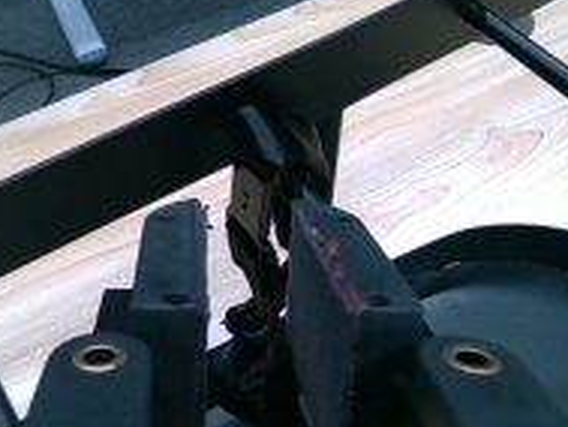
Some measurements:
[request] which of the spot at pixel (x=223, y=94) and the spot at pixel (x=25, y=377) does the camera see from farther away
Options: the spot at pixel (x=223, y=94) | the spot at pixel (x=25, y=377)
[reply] the spot at pixel (x=25, y=377)
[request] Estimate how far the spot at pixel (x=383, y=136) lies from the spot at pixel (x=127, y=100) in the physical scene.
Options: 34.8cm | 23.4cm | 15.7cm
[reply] 15.7cm
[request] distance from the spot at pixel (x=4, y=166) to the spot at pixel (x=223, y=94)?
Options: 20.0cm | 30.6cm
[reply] 30.6cm
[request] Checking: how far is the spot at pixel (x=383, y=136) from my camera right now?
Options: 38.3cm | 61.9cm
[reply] 38.3cm
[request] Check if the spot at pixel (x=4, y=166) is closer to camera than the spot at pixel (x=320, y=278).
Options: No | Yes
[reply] No
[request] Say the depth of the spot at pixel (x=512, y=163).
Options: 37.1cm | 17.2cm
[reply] 37.1cm
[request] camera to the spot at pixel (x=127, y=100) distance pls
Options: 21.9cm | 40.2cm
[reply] 40.2cm
